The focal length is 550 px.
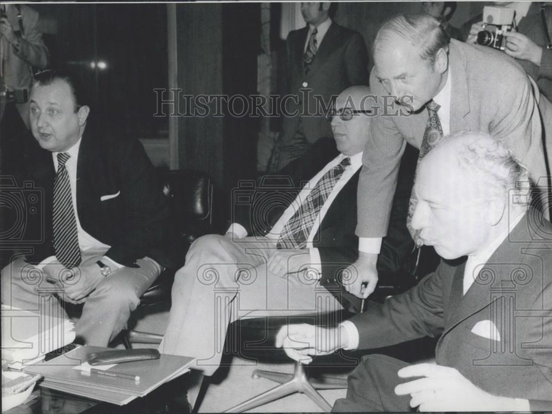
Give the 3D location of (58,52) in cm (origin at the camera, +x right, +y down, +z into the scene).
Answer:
(-90, -64, 226)

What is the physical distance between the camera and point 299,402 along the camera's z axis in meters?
2.34

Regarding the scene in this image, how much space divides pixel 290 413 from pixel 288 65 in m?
1.40

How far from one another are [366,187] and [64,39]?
4.54ft

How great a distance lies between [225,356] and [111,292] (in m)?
0.57

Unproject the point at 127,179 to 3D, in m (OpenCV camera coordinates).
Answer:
(-0.66, -0.12, 2.43)

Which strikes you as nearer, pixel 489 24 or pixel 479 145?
pixel 479 145

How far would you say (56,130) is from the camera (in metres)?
2.33

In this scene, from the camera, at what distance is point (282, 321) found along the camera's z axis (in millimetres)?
2289

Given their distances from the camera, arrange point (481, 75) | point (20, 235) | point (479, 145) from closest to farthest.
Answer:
point (479, 145) → point (481, 75) → point (20, 235)

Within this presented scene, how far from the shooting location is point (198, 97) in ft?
7.63

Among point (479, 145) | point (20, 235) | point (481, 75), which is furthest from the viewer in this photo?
point (20, 235)

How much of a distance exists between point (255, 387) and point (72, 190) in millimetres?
1178

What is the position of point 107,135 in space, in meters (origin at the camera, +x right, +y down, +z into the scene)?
(-0.74, -0.31, 2.39)

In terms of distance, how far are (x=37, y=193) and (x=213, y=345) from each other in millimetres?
964

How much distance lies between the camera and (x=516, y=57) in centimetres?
204

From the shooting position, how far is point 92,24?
2.26m

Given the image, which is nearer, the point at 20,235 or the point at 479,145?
the point at 479,145

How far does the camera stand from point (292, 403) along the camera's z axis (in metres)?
2.33

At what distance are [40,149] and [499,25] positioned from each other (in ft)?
6.29

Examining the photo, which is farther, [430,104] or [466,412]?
[430,104]

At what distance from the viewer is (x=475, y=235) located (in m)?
1.39

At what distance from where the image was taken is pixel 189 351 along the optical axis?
2225 millimetres
